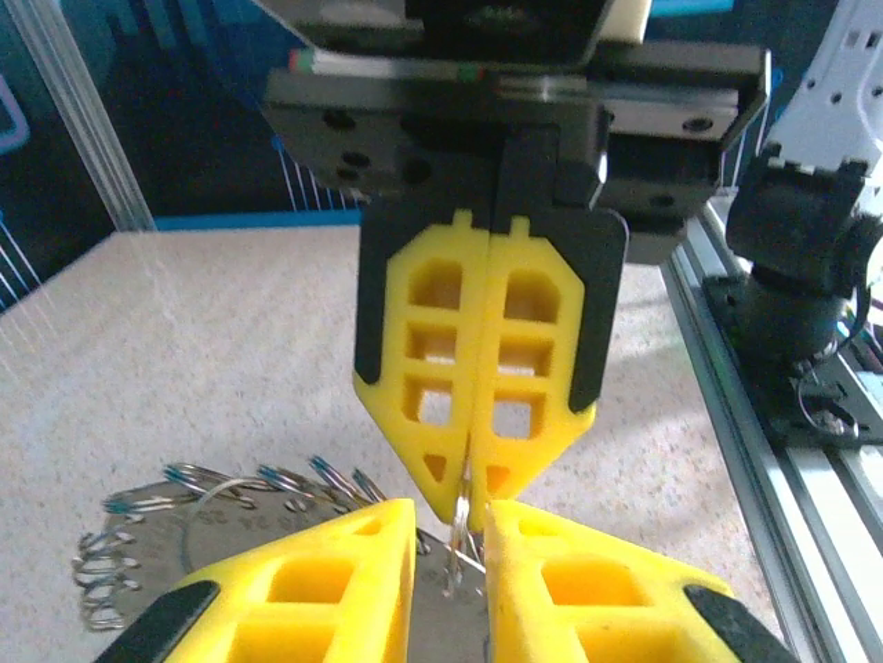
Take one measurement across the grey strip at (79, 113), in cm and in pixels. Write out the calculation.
True size ≈ 5.1 cm
Endpoints: (64, 122), (101, 103)
Size in pixels = √((101 − 64)² + (122 − 103)²) = 42 px
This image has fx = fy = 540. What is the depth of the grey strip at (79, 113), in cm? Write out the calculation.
Distance from the camera = focal length × true size ÷ size in pixels = 540 × 5.1 ÷ 42 = 65.6 cm
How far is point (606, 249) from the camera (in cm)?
10.3
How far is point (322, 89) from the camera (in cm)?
10.7
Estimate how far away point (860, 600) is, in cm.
26.2
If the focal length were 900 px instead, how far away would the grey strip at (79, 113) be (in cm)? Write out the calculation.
Distance from the camera = focal length × true size ÷ size in pixels = 900 × 5.1 ÷ 42 = 109.3 cm
